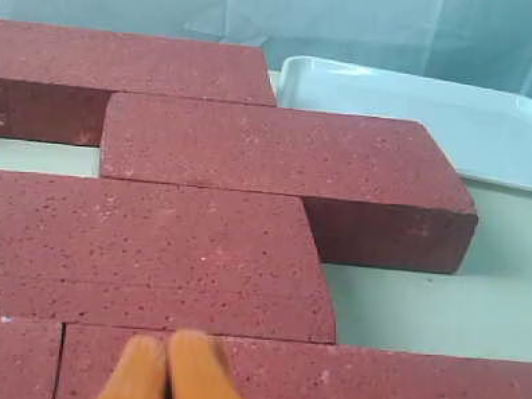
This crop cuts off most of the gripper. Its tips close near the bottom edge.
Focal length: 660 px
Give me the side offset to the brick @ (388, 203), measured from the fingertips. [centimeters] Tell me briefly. 13.2 cm to the right, approximately.
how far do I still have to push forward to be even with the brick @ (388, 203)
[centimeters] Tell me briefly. Still 27.3 cm.
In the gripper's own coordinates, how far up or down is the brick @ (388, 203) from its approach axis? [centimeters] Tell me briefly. Move the gripper 6.5 cm down.
